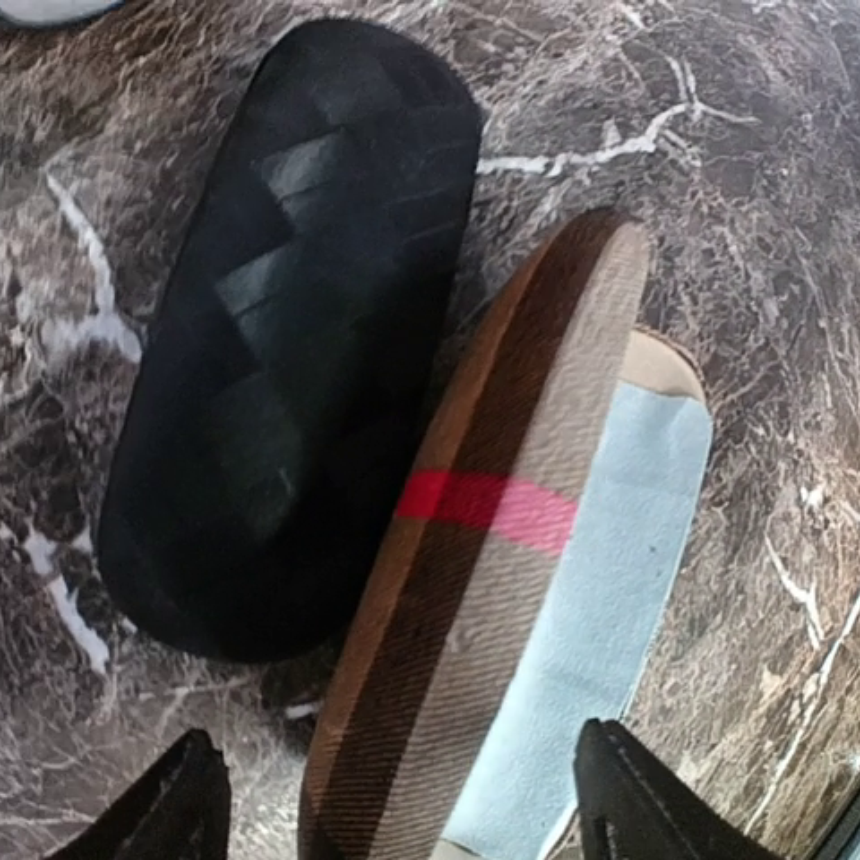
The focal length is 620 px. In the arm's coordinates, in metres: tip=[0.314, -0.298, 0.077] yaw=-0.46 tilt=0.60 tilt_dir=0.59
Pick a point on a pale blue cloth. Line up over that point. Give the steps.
Pale blue cloth: pixel (586, 654)
Spot straight below the gripper: (404, 758)
Offset right in the picture ≈ 0.062 m
Offset up in the picture ≈ 0.001 m
Picture right, in the arm's axes = (cos(yaw), sin(yaw)) = (cos(-0.46), sin(-0.46)) = (0.896, -0.444)
Picture up, in the arm's axes = (-sin(yaw), cos(yaw)) = (0.444, 0.896)
Move = offset right × picture right + offset up × picture up = 0.062 × (0.896, -0.444) + 0.001 × (0.444, 0.896) = (0.056, -0.027) m
Target = tip + move = (0.314, -0.298) + (0.056, -0.027) = (0.370, -0.325) m
Distance to move = √(0.056² + (-0.027)²) = 0.062 m
Lined up before the move (within 0.02 m)? 0.062 ≥ 0.02, so no
